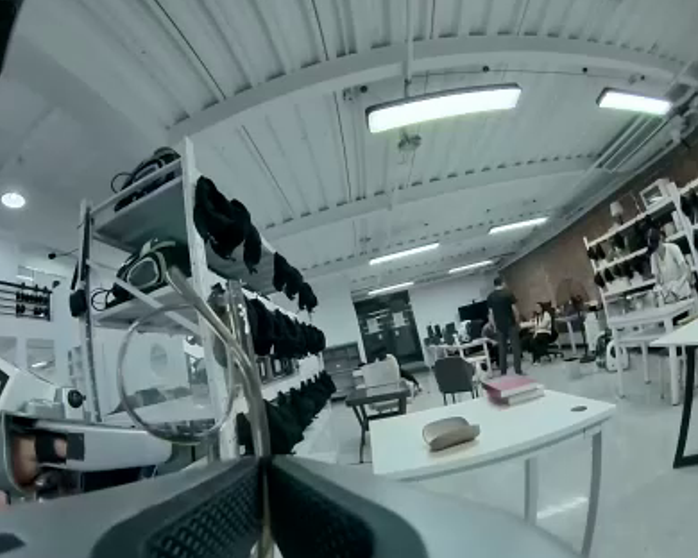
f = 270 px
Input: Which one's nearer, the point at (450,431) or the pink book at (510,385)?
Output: The point at (450,431) is closest.
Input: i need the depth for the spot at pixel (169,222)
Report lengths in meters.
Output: Roughly 0.98 m from the viewpoint.
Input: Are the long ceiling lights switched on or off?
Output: The long ceiling lights are switched on.
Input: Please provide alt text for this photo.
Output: A wide-angle view of a workspace with shelves of dark items, white tables and several people in the background.
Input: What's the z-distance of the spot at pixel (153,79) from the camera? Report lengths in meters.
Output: Somewhere near 1.19 m.
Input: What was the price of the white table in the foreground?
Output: The photo cannot show that.
